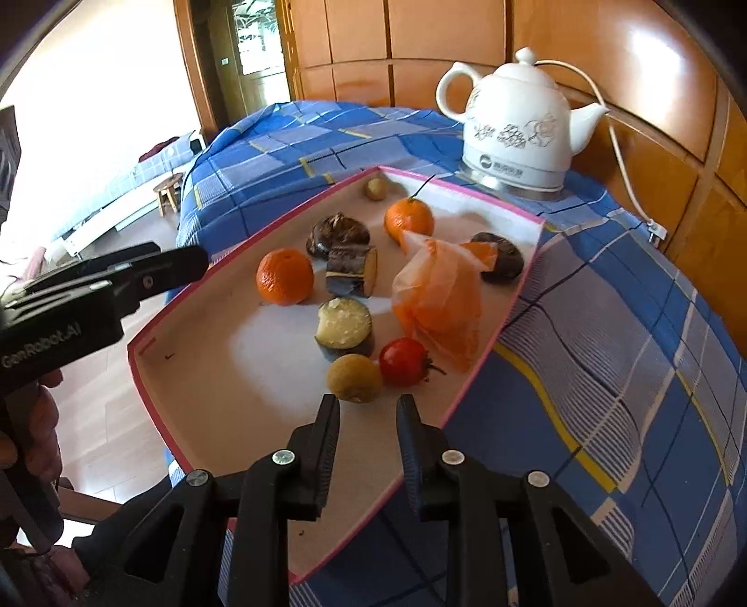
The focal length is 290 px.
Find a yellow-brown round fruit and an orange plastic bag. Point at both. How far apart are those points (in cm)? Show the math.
Yellow-brown round fruit: at (354, 377), depth: about 13.8 cm
Orange plastic bag: at (439, 299), depth: about 14.4 cm
Gap in the image plane: about 5.8 cm
Depth gap = 14.4 - 13.8 = 0.6 cm
Distance = sqrt(gap in the image plane^2 + depth gap^2) = sqrt(5.8^2 + 0.6^2) = 5.8 cm
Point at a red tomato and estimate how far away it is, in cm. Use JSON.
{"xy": [403, 362], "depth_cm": 14.4}
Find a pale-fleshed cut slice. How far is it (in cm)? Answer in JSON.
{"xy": [344, 322], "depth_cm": 15.5}
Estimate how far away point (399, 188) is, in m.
0.284
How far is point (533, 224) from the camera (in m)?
0.214
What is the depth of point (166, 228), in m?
1.429
